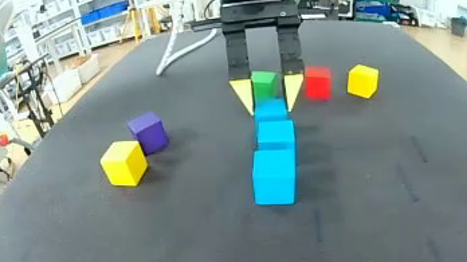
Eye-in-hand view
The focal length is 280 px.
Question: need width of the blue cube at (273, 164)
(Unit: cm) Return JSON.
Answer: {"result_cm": 2.9}

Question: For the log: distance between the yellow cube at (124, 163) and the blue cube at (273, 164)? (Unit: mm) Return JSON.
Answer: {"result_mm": 129}

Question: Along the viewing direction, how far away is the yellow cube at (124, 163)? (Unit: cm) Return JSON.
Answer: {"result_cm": 22.6}

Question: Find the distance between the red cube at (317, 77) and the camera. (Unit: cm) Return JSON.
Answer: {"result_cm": 31.8}

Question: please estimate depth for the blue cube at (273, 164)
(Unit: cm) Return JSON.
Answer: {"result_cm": 20.6}

